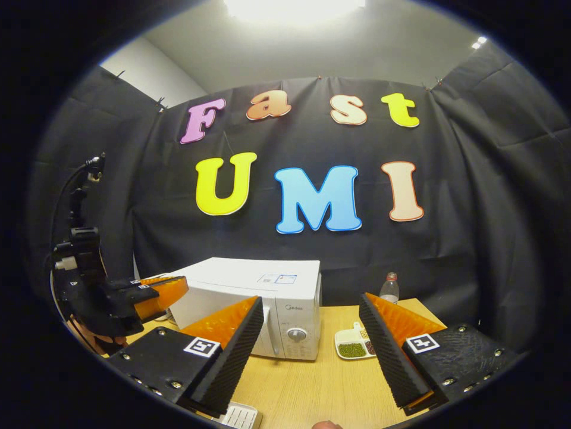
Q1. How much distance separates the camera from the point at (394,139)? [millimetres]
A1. Looks like 709 millimetres.

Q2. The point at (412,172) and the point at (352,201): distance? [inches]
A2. Approximately 12.8 inches.

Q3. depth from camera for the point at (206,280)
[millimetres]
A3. That's 419 millimetres.

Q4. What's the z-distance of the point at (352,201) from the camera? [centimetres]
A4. That's 72.0 centimetres.

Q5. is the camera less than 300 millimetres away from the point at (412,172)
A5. nope

